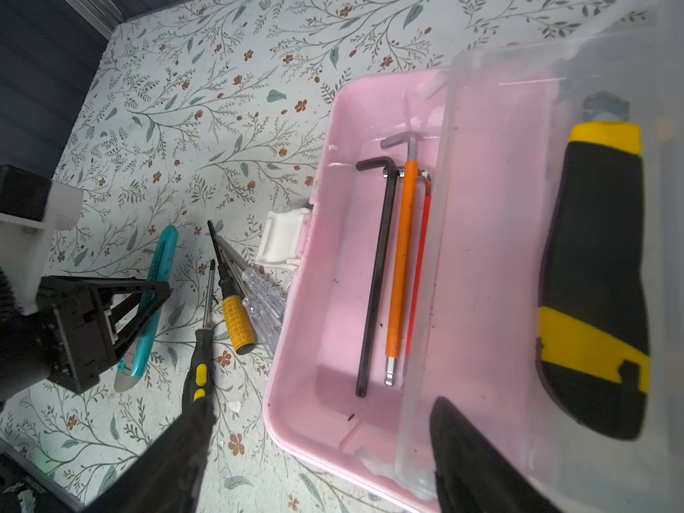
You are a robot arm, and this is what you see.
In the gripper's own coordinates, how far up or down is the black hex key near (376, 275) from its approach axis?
down: 42mm
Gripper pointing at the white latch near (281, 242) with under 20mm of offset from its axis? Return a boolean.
false
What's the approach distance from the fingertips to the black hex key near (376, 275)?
approx. 151mm
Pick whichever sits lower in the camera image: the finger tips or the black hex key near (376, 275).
the finger tips
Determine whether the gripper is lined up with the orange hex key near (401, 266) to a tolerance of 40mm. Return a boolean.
false
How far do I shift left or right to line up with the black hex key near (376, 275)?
right: 50mm
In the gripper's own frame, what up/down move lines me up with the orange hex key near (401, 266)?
down: 32mm
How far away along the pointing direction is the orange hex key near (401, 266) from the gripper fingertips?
approx. 147mm
